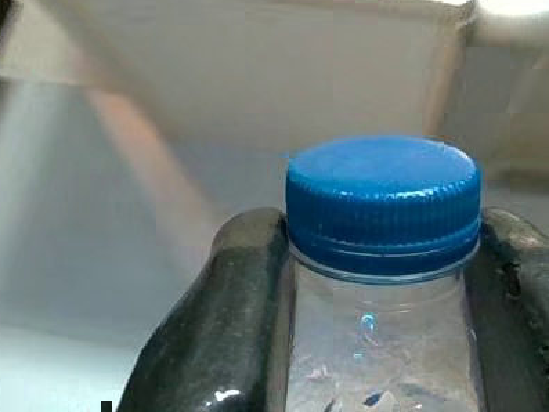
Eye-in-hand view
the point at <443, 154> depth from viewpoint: 8.5 centimeters.
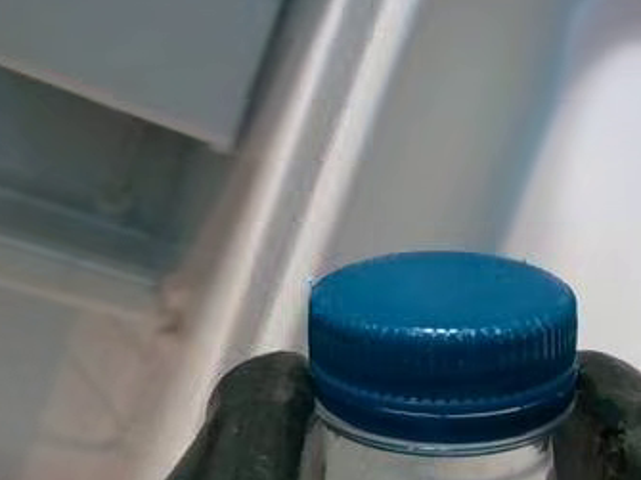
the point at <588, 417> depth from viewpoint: 7.6 centimeters.
